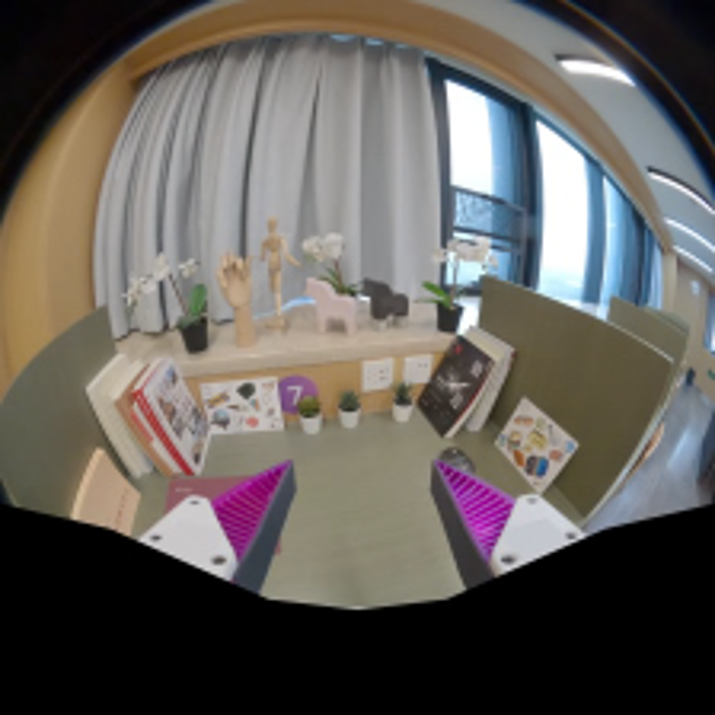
(1) Of the shelf seen at (304, 362) and pixel (582, 298), which is a longer way from the camera?
Solution: pixel (582, 298)
(2) Can you tell how far pixel (180, 285) is from the camera (centimeters)?
Solution: 80.5
(3) Which is closer to where the photo was taken from, pixel (509, 244) or pixel (422, 304)?
Solution: pixel (422, 304)
(4) Estimate the camera's range to pixel (448, 391). Measure in centimeters.
Solution: 73.0
